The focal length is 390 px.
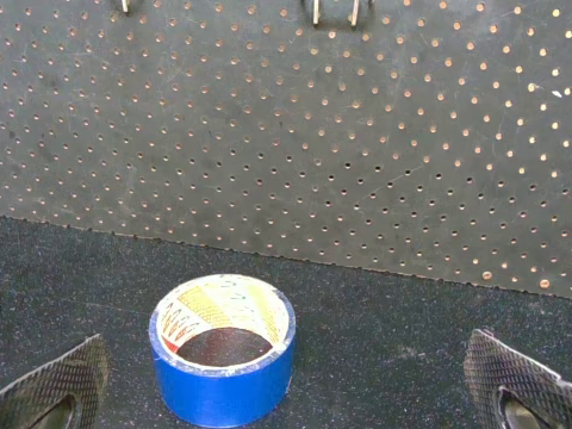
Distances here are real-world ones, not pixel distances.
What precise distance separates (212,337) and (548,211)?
0.967ft

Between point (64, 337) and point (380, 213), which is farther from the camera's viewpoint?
point (380, 213)

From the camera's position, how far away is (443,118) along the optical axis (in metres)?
0.312

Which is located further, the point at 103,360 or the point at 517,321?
the point at 517,321

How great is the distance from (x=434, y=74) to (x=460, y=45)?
0.084 ft

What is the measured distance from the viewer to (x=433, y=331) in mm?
306

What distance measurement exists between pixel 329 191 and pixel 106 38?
237 millimetres

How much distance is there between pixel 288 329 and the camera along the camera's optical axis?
0.239m

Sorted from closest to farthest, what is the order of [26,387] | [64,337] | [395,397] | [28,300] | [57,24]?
[26,387]
[395,397]
[64,337]
[28,300]
[57,24]

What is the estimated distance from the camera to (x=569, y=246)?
33.6 centimetres

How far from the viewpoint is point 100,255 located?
37.2cm

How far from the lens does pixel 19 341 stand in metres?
0.275

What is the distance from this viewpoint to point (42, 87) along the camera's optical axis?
372mm

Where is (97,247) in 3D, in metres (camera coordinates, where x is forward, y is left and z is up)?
(0.384, 0.186, -0.032)

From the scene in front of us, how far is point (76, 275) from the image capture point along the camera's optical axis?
0.342m

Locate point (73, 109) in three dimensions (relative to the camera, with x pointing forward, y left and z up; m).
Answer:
(0.376, 0.205, 0.102)

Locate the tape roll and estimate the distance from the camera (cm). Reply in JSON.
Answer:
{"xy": [223, 346], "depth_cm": 28.0}

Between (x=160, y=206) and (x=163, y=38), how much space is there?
164 millimetres
